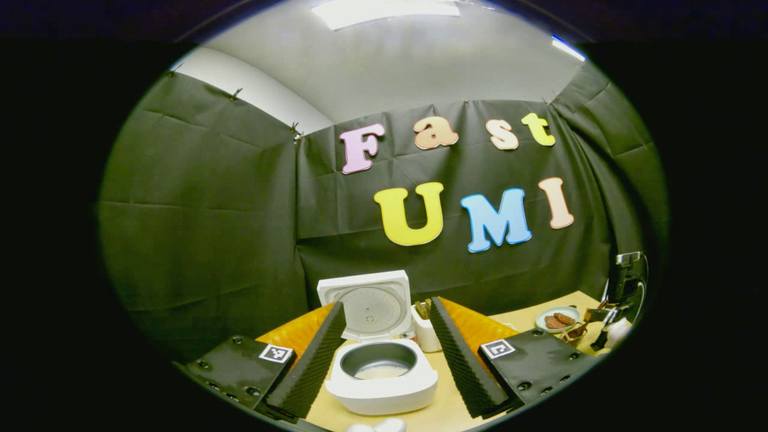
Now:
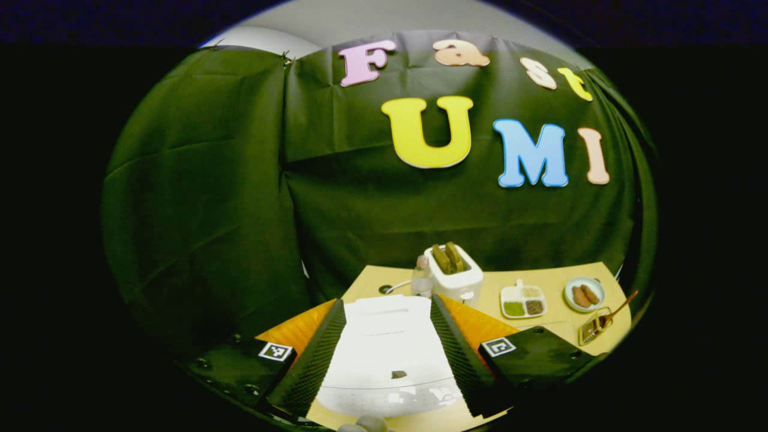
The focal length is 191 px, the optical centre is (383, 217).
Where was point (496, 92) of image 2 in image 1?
[463, 170]
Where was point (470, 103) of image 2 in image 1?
[441, 187]
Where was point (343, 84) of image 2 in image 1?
[344, 171]
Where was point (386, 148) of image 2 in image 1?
[378, 231]
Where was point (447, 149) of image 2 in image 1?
[424, 229]
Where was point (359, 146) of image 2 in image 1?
[358, 230]
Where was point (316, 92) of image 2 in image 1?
[323, 177]
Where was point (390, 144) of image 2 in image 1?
[381, 228]
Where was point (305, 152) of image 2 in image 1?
[316, 230]
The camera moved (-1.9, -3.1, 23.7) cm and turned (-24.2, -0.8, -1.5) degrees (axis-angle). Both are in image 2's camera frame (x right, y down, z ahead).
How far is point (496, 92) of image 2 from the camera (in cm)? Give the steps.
Match in image 1: (463, 170)
Lens distortion: too large to triangulate
Depth ≈ 50.5 cm
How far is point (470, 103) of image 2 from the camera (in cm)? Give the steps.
Match in image 1: (441, 187)
Lens distortion: too large to triangulate
Depth ≈ 55.5 cm
